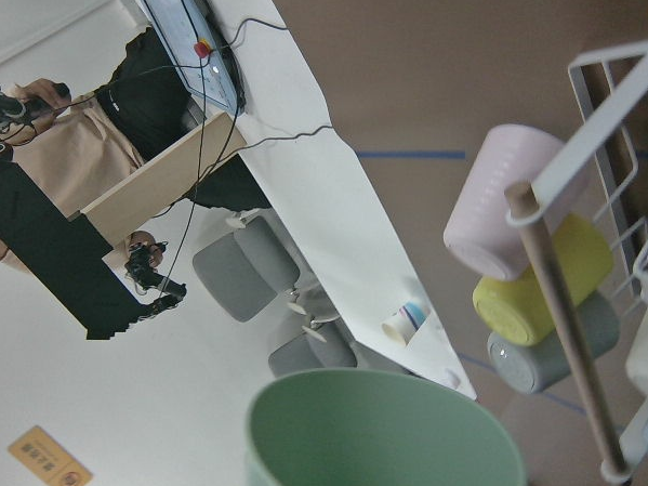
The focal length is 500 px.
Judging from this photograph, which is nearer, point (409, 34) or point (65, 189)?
point (409, 34)

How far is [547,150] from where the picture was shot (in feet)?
1.037

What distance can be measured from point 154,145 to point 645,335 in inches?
57.70

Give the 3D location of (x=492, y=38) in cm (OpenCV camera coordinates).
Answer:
(13.7, -16.6, 40.7)

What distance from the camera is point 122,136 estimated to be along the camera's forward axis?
1.482 metres

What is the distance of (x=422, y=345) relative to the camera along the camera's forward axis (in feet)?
4.099

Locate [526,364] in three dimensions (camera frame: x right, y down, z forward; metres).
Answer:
(0.154, 0.093, 0.384)

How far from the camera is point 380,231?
3.353 feet

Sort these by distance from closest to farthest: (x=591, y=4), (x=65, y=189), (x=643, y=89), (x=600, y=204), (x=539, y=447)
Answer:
(x=643, y=89), (x=591, y=4), (x=600, y=204), (x=539, y=447), (x=65, y=189)

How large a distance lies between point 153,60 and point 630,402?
1.245 meters

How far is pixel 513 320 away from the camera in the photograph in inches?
13.90

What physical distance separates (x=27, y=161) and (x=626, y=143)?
1466 mm

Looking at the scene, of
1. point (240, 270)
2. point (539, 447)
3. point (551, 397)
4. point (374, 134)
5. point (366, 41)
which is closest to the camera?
point (366, 41)

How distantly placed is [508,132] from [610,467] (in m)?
0.241

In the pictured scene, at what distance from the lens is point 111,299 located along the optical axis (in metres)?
1.134

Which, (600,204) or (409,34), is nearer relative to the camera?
(600,204)

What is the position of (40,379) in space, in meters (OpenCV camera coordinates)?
(-1.315, 0.633, 2.339)

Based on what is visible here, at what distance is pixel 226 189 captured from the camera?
4.931 ft

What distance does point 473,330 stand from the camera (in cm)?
77.2

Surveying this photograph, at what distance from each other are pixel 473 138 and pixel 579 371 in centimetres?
26.6

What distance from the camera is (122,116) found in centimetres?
144.9

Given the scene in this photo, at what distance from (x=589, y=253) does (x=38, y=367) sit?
2551mm

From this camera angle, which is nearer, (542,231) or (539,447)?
(542,231)
